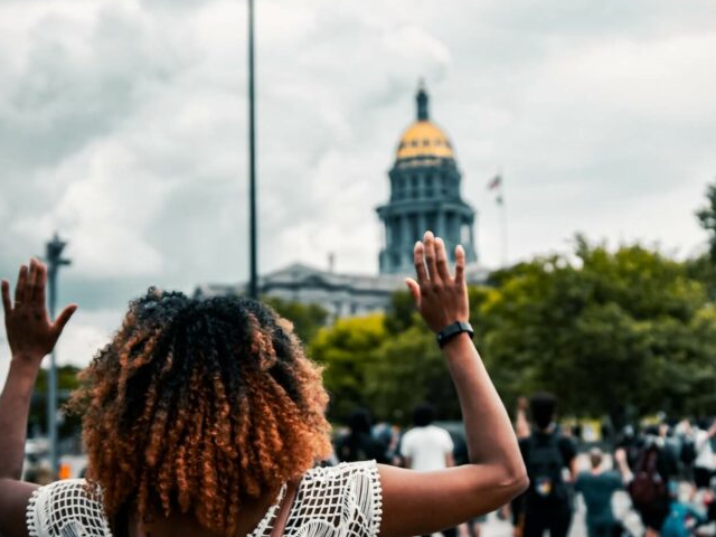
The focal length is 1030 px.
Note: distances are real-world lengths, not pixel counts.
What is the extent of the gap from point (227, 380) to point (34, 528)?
580 millimetres

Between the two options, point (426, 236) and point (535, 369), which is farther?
point (535, 369)

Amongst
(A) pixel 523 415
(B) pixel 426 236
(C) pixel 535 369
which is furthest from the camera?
(C) pixel 535 369

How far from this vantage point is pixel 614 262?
44.8m

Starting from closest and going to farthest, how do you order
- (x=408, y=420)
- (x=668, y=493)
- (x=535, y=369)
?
(x=668, y=493)
(x=535, y=369)
(x=408, y=420)

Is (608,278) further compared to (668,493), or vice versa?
(608,278)

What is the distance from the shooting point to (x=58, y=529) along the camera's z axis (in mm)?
2269

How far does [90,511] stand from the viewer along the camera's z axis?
2.23 meters

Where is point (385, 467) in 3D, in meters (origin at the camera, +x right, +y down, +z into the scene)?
(0.06, 0.42, 2.19)

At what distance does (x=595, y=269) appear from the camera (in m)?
43.7

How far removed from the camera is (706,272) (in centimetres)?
5190

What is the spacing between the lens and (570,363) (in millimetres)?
40332

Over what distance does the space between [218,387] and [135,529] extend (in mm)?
336

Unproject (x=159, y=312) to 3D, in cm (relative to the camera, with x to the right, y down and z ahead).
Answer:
(-44, 10, 233)

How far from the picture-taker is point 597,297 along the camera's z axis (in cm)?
4263

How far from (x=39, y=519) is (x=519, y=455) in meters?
1.06

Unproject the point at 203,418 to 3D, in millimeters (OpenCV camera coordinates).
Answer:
(-316, 309, 2132)

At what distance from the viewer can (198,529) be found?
6.97 feet

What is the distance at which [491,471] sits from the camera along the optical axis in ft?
7.02

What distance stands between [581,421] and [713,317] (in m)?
10.7

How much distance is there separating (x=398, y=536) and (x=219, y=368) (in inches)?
20.4

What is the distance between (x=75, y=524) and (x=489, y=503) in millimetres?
884

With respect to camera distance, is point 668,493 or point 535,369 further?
point 535,369
